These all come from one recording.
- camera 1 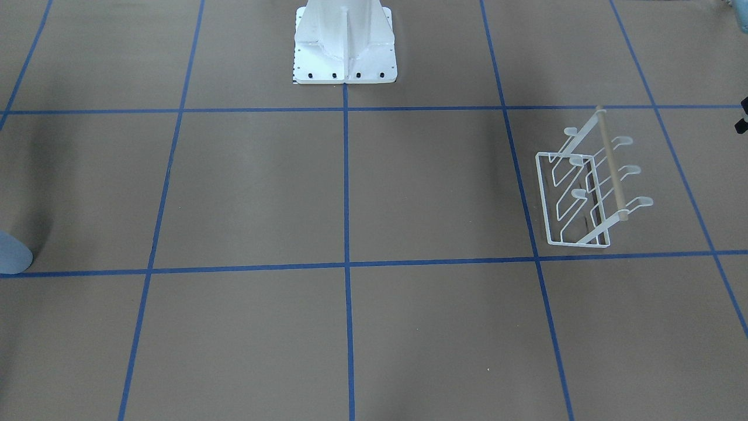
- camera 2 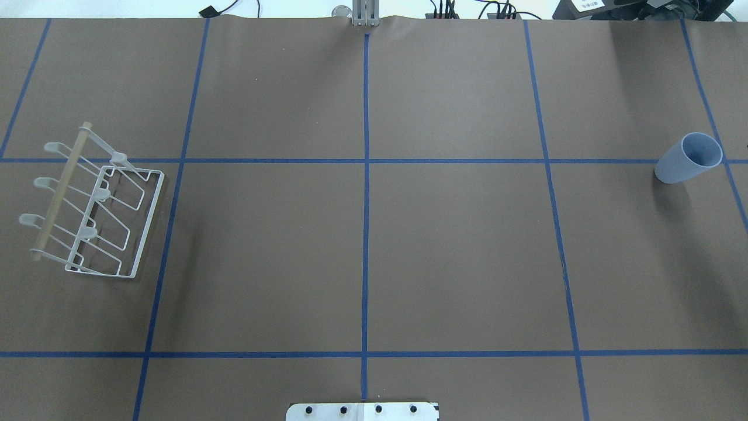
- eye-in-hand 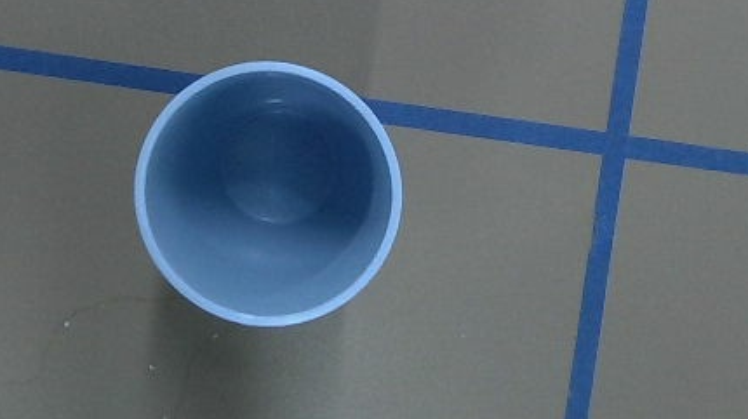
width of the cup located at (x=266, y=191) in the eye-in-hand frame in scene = 8 cm
